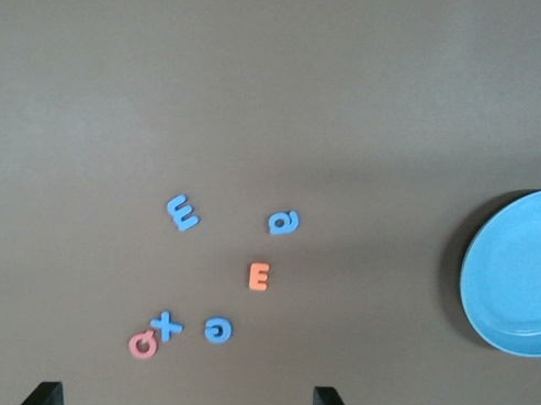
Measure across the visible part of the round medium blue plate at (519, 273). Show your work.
Actual span: about 17.8 cm
Opposite edges: (510, 203), (510, 353)
Apparent span = 353 - 203 = 150 px
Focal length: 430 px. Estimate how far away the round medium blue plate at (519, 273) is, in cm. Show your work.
Distance from the camera = focal length * actual span / apparent span = 430 * 17.8 / 150 = 51.0 cm
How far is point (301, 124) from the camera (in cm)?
46.5
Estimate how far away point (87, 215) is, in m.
0.488
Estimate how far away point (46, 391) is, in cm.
14.2
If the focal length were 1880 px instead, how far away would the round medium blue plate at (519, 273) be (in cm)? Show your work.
Distance from the camera = focal length * actual span / apparent span = 1880 * 17.8 / 150 = 223.1 cm
